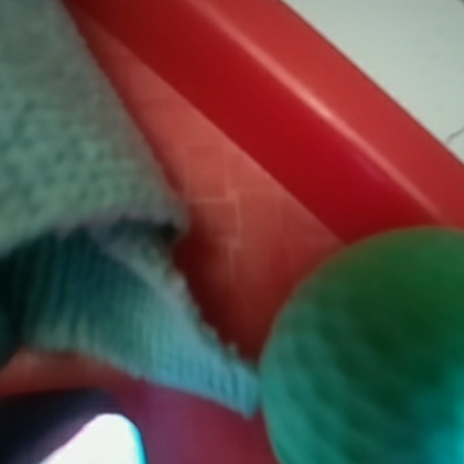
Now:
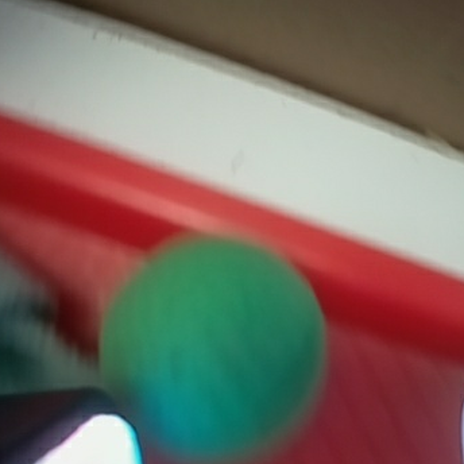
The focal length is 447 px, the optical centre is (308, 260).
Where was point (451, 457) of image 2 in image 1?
out of view
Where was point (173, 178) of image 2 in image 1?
[406, 127]
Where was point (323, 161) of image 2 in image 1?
out of view
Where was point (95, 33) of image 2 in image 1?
out of view
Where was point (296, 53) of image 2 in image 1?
out of view
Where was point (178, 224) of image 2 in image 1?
[388, 194]
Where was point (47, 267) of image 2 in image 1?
[180, 177]
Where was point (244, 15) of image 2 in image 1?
out of view
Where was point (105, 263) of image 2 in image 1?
[254, 202]
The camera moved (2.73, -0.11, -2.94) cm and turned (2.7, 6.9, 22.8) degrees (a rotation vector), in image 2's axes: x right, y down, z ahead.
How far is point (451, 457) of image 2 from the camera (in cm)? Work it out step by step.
In image 1: out of view, so can't triangulate
Depth ≈ 10.9 cm
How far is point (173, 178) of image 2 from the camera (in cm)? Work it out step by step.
In image 1: (406, 127)
Lens distortion: small
Corrected for the turn = (406, 127) rotated by (-2.7, -6.9, -22.8) degrees = (298, 134)
Disparity in x = 298 - 173 = 125 px
Pixels from centre = 298 - 308 = -10 px
Depth = (focal length × move right - pixels from centre × move ahead) / disparity = (447 × 2.73 - (-10) × (-2.94)) / 125 = (1220.31 - 29.4) / 125 = 1190.91 / 125 = 9.5 cm
